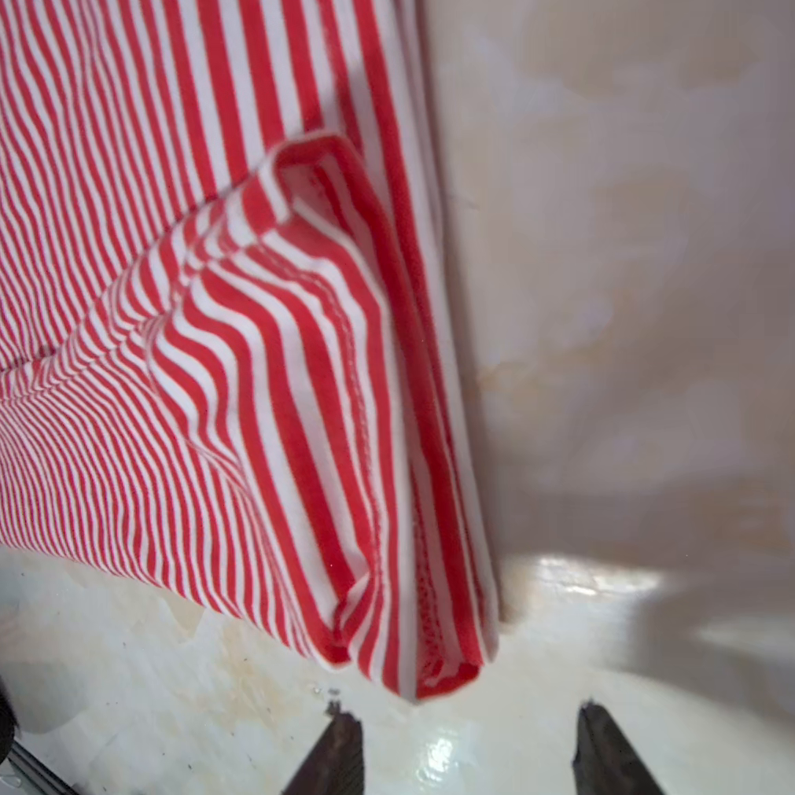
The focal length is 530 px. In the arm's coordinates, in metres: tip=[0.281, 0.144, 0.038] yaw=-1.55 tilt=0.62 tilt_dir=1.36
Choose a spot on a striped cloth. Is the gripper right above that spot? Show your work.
Striped cloth: pixel (107, 191)
Spot straight below the gripper: (534, 647)
Gap right in the image ≈ -0.130 m
Gap up in the image ≈ 0.091 m
Image right, in the arm's axes = (cos(yaw), sin(yaw)) = (cos(-1.55), sin(-1.55)) = (0.021, -1.000)
Image up, in the arm's axes = (-sin(yaw), cos(yaw)) = (1.000, 0.021)
Move = gap right × image right + gap up × image up = -0.130 × (0.021, -1.000) + 0.091 × (1.000, 0.021) = (0.088, 0.132) m
Target = tip + move = (0.281, 0.144) + (0.088, 0.132) = (0.369, 0.276) m
Distance to move = √(0.088² + 0.132²) = 0.159 m
Lined up (within 0.02 m)? 0.159 ≥ 0.02, so no
